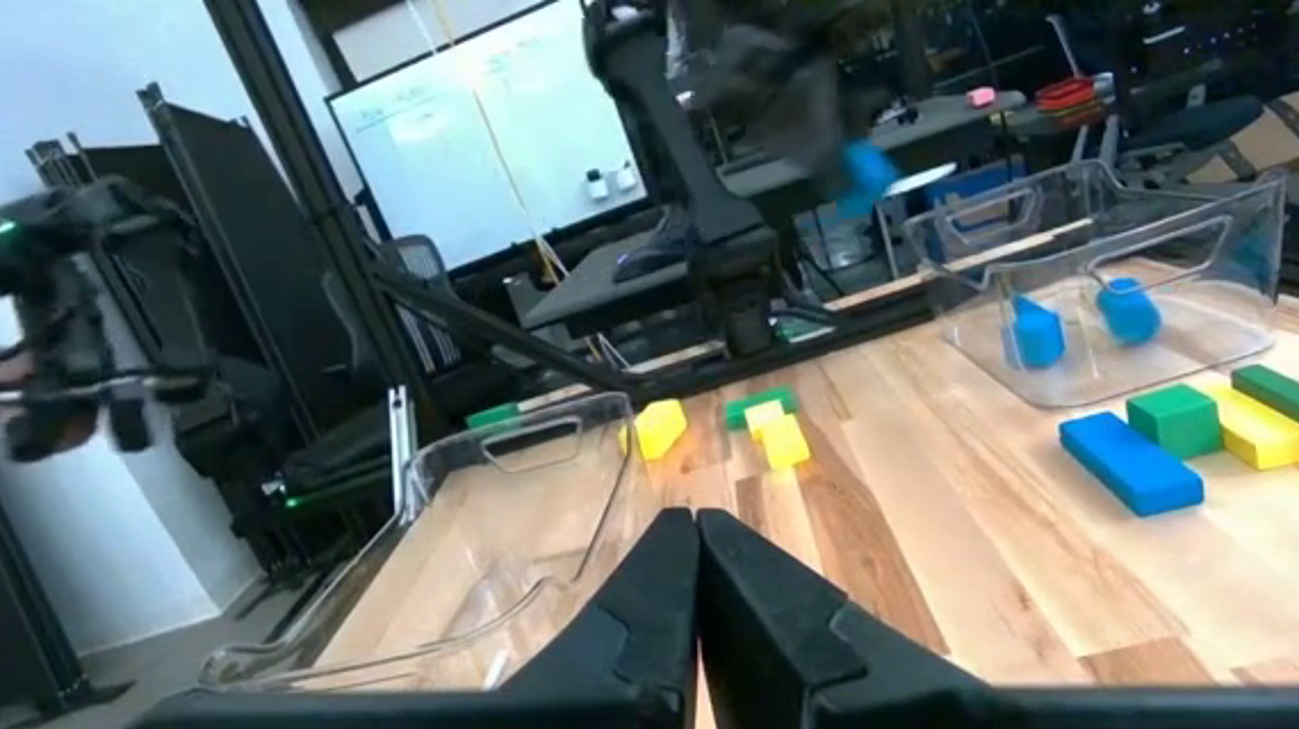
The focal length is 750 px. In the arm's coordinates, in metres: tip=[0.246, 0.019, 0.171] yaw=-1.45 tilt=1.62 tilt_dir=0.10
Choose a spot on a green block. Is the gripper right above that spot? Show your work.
Green block: at (1172, 413)
Going straight down, the gripper lands: below the image
Error right in the image ~ 0.234 m
Error up in the image ~ 0.269 m
Image right, in the arm's axes = (cos(yaw), sin(yaw)) = (cos(-1.45), sin(-1.45)) = (0.121, -0.993)
Image up, in the arm's axes = (-sin(yaw), cos(yaw)) = (0.993, 0.121)
Move = error right * image right + error up * image up = 0.234 * (0.121, -0.993) + 0.269 * (0.993, 0.121) = (0.295, -0.200) m
Target = tip + move = (0.246, 0.019) + (0.295, -0.200) = (0.541, -0.181) m
Distance to move = sqrt(0.295**2 + (-0.200)**2) = 0.356 m
Lined up (within 0.02 m)? 0.356 >= 0.02, so no
